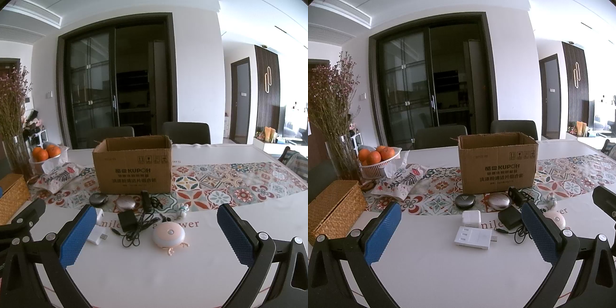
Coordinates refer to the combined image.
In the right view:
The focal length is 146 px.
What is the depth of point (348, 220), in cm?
30.2
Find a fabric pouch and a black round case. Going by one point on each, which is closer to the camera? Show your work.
Fabric pouch: at (404, 182), depth ≈ 44.8 cm
Black round case: at (465, 201), depth ≈ 37.9 cm
Depths: 37.9 < 44.8
Answer: black round case
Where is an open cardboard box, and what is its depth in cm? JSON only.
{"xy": [498, 163], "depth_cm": 39.2}
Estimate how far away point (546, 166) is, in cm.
54.6
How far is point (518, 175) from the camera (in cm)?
40.9
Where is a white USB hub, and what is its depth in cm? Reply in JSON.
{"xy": [473, 240], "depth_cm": 27.0}
